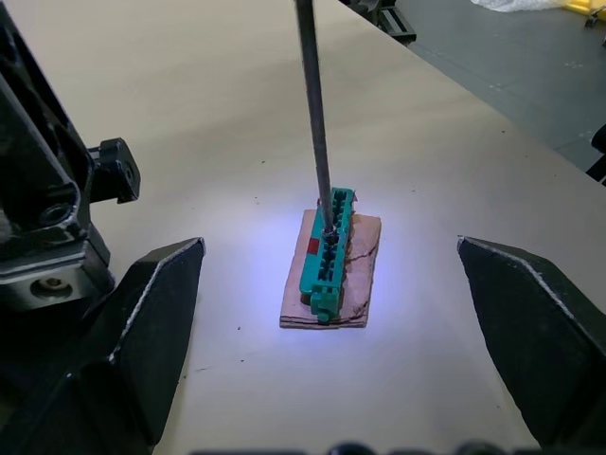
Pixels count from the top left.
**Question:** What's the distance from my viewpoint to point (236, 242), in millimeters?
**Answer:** 144 millimeters

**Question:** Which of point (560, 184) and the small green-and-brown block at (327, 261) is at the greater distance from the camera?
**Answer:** point (560, 184)

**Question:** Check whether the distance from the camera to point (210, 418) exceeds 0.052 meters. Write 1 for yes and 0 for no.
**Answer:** 1

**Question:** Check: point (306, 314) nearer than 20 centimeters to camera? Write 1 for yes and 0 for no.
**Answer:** 1

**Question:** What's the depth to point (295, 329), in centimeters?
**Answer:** 11.8 centimeters

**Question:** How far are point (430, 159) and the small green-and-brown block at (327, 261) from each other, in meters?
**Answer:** 0.085 meters

